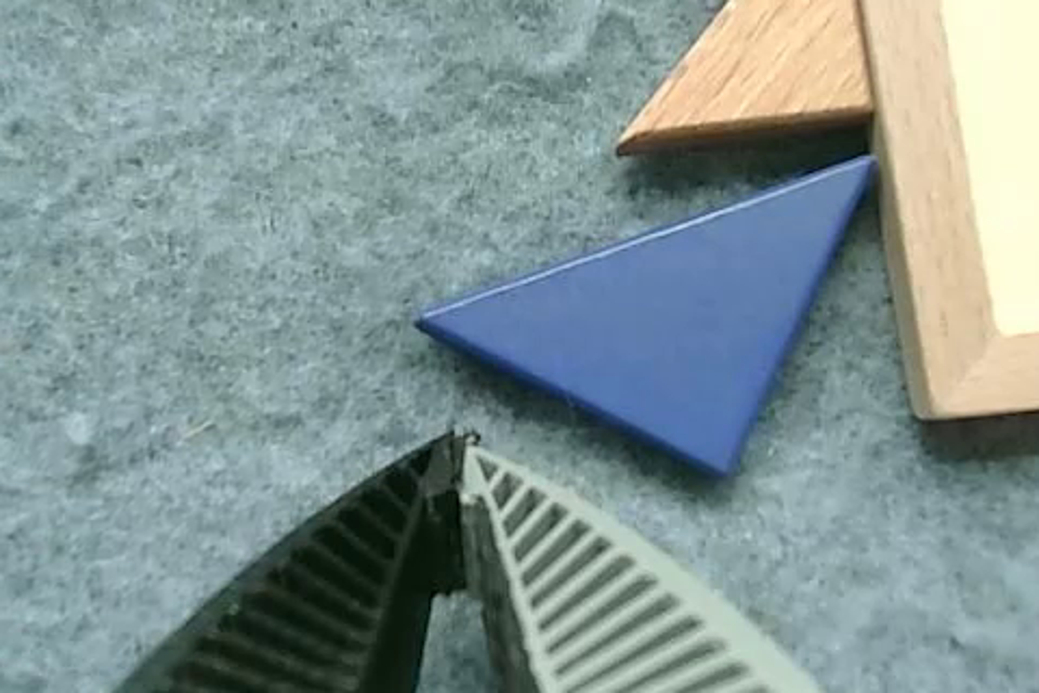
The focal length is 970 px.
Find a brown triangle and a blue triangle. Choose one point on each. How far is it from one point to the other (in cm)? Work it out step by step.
Brown triangle: pixel (776, 61), depth ≈ 13.2 cm
Blue triangle: pixel (678, 323), depth ≈ 13.0 cm
Gap across the image ≈ 3.8 cm
Depth gap = 13.2 − 13.0 = 0.2 cm
Total distance = √(gap across the image² + depth gap²) = √(3.8² + 0.2²) = 3.8 cm
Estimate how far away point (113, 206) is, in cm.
15.0
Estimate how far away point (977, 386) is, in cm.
12.7
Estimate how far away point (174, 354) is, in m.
0.146
